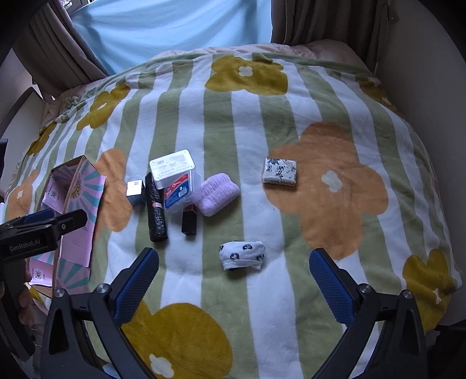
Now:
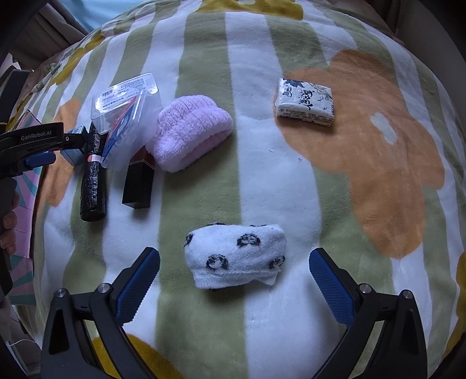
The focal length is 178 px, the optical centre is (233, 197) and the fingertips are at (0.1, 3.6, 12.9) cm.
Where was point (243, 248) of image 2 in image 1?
[245, 250]
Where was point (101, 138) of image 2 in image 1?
[159, 192]
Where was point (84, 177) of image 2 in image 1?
[151, 216]
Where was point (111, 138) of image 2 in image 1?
[173, 196]
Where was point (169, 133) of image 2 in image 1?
[207, 197]
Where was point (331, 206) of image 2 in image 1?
[289, 231]
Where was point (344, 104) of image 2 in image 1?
[306, 169]
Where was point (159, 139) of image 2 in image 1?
[202, 200]
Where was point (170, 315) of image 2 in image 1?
[209, 287]
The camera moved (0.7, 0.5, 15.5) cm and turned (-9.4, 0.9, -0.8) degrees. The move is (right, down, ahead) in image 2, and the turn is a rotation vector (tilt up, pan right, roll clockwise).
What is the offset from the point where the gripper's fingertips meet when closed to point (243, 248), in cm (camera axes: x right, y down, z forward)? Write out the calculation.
Same point in image 1: (245, 250)
Lens distortion: too large to triangulate
Depth ≈ 10.4 cm
Right of the camera = (x - centre x) * depth / focal length = (243 - 233) * 10.4 / 178 = 0.6 cm
Down from the camera = (y - centre y) * depth / focal length = (248 - 197) * 10.4 / 178 = 3.0 cm
From the fingertips = (right, down, depth) - fingertips = (0.6, 3.0, 10.4) - (0.1, 3.6, 12.9) = (0.5, -0.6, -2.5) cm
If I closed now, would that point be between the fingertips? maybe
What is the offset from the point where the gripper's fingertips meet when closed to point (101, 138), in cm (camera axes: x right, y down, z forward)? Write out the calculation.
Same point in image 1: (159, 192)
Lens distortion: too large to triangulate
Depth ≈ 15.7 cm
Right of the camera ≈ -15.3 cm
Down from the camera ≈ -6.8 cm
From the fingertips = (right, down, depth) - fingertips = (-15.3, -6.8, 15.7) - (0.1, 3.6, 12.9) = (-15.4, -10.4, 2.8) cm
If I closed now, would that point be between the fingertips? no
